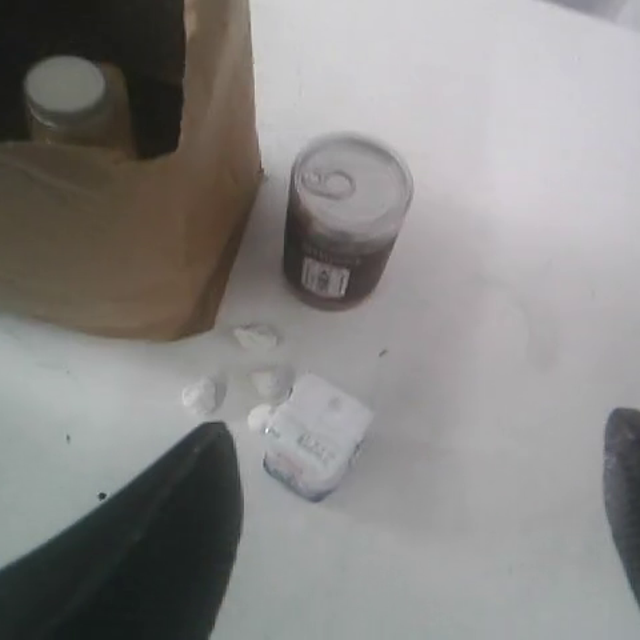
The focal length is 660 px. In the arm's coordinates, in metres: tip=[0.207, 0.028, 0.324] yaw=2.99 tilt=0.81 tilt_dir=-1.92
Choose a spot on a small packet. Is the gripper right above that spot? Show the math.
Small packet: pixel (315, 432)
Spot straight below the gripper: (291, 560)
Offset right in the image ≈ 0.001 m
Offset up in the image ≈ 0.056 m
Image right, in the arm's axes = (cos(yaw), sin(yaw)) = (cos(2.99), sin(2.99)) = (-0.989, 0.151)
Image up, in the arm's axes = (-sin(yaw), cos(yaw)) = (-0.151, -0.989)
Move = offset right * image right + offset up * image up = 0.001 * (-0.989, 0.151) + 0.056 * (-0.151, -0.989) = (-0.009, -0.055) m
Target = tip + move = (0.207, 0.028) + (-0.009, -0.055) = (0.198, -0.027) m
Length of the move = sqrt((-0.009)^2 + (-0.055)^2) = 0.056 m
Lined up (within 0.02 m)? 0.056 >= 0.02, so no
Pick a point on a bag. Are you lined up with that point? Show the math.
Bag: pixel (132, 227)
Spot straight below the gripper: (291, 560)
Offset right in the image ≈ -0.087 m
Offset up in the image ≈ 0.118 m
Image right, in the arm's axes = (cos(yaw), sin(yaw)) = (cos(2.99), sin(2.99)) = (-0.989, 0.151)
Image up, in the arm's axes = (-sin(yaw), cos(yaw)) = (-0.151, -0.989)
Move = offset right * image right + offset up * image up = -0.087 * (-0.989, 0.151) + 0.118 * (-0.151, -0.989) = (0.068, -0.130) m
Target = tip + move = (0.207, 0.028) + (0.068, -0.130) = (0.275, -0.102) m
Length of the move = sqrt(0.068^2 + (-0.130)^2) = 0.147 m
Lined up (within 0.02 m)? 0.147 >= 0.02, so no
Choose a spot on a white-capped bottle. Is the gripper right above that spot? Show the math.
White-capped bottle: pixel (76, 100)
Spot straight below the gripper: (291, 560)
Offset right in the image ≈ -0.131 m
Offset up in the image ≈ 0.201 m
Image right, in the arm's axes = (cos(yaw), sin(yaw)) = (cos(2.99), sin(2.99)) = (-0.989, 0.151)
Image up, in the arm's axes = (-sin(yaw), cos(yaw)) = (-0.151, -0.989)
Move = offset right * image right + offset up * image up = -0.131 * (-0.989, 0.151) + 0.201 * (-0.151, -0.989) = (0.099, -0.219) m
Target = tip + move = (0.207, 0.028) + (0.099, -0.219) = (0.306, -0.191) m
Length of the move = sqrt(0.099^2 + (-0.219)^2) = 0.240 m
Lined up (within 0.02 m)? 0.240 >= 0.02, so no
